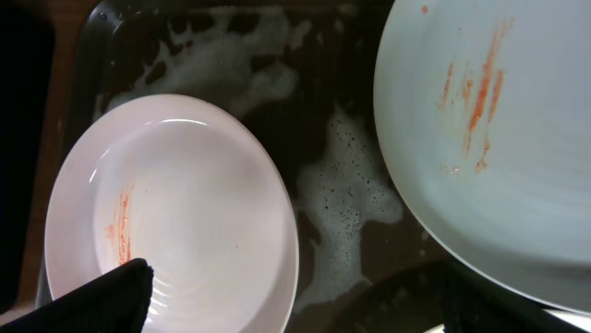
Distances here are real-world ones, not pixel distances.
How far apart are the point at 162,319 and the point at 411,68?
21.7 cm

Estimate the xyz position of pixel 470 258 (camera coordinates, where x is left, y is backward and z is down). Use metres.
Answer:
(-0.080, -0.134, 0.042)

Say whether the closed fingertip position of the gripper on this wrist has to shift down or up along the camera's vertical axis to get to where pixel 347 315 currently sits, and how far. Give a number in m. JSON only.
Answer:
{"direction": "down", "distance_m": 0.049}

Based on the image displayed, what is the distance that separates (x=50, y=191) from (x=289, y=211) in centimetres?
21.6

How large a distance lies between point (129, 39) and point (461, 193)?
246 mm

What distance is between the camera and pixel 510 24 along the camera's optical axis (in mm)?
138

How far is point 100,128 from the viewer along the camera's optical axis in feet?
0.661

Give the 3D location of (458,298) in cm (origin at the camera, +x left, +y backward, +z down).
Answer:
(-4.7, -8.4, 3.7)

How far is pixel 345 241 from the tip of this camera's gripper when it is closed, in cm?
8.0

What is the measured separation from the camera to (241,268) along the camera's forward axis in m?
0.185

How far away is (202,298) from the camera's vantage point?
19.3 centimetres

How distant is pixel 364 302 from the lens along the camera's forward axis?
0.537 feet

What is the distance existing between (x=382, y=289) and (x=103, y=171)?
0.204 m

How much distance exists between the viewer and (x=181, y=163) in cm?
20.3

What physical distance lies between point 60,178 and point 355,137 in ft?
0.665

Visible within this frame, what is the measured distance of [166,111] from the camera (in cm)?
19.5

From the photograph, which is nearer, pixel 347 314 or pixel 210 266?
pixel 347 314

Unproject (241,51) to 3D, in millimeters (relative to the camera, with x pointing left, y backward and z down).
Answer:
(33, -195, -74)

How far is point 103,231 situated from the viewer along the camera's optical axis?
22.0cm

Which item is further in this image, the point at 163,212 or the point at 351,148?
the point at 163,212

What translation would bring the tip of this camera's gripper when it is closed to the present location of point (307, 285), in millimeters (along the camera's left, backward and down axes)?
(-8, -79, 35)

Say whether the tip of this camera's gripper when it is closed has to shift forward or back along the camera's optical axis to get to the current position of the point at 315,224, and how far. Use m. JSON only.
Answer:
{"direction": "forward", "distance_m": 0.079}

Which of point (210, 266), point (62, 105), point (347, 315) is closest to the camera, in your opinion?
point (347, 315)

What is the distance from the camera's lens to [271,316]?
17.2 cm

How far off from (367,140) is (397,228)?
0.167 feet

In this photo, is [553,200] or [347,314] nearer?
[553,200]

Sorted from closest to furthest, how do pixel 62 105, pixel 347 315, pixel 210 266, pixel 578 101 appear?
pixel 578 101 → pixel 347 315 → pixel 210 266 → pixel 62 105
